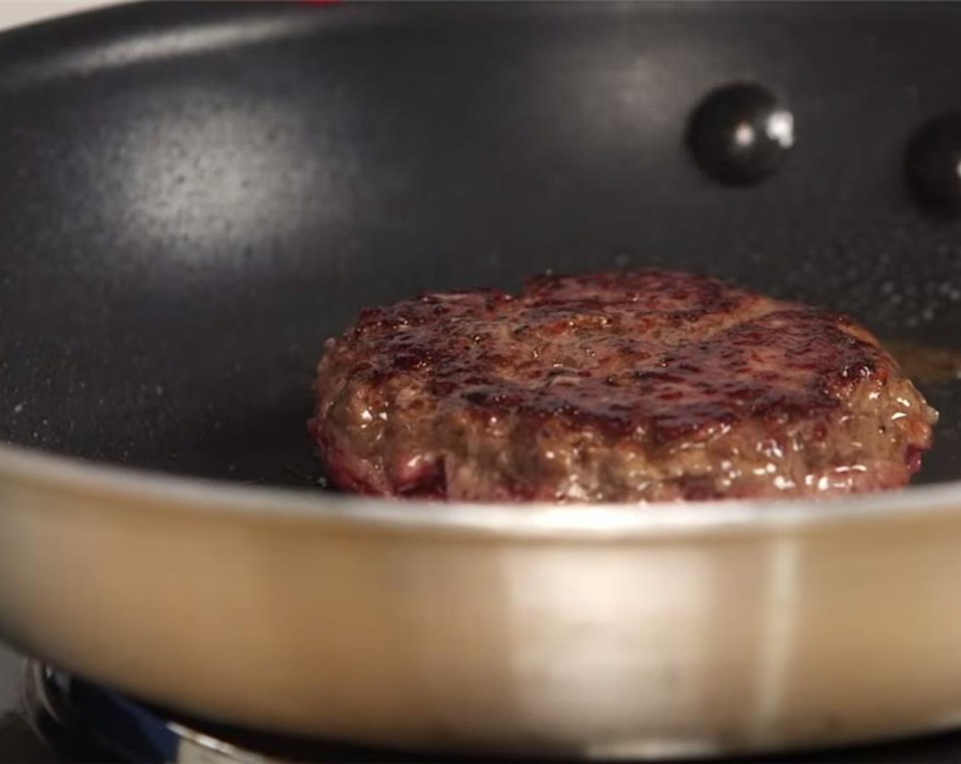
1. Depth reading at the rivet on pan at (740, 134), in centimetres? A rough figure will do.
57 cm.
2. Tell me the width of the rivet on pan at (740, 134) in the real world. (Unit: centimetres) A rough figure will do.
2 cm.
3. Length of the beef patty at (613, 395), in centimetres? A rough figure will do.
10 cm.
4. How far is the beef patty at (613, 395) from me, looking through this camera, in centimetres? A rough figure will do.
43 cm.
